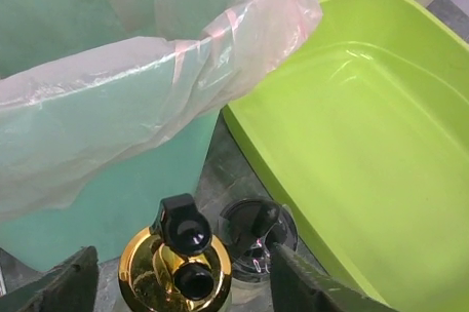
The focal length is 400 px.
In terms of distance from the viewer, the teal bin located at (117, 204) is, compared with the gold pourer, farther.
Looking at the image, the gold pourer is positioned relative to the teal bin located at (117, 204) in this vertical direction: down.
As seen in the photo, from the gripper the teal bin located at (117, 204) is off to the left.
